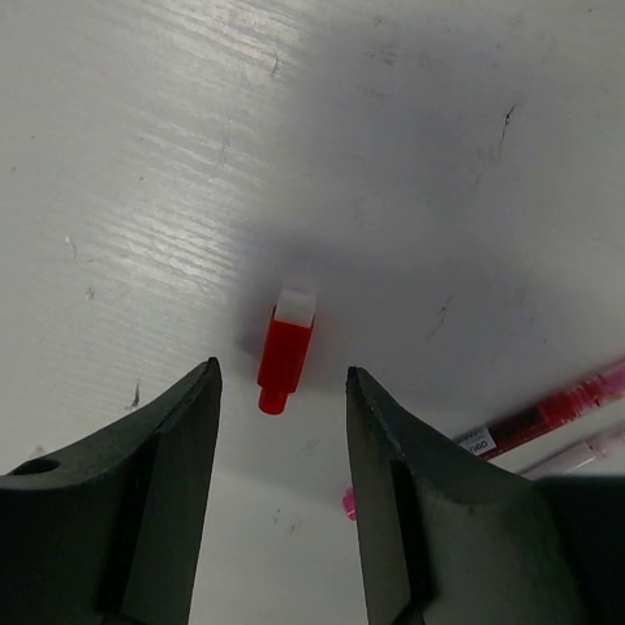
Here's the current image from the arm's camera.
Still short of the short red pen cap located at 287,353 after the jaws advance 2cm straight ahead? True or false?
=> False.
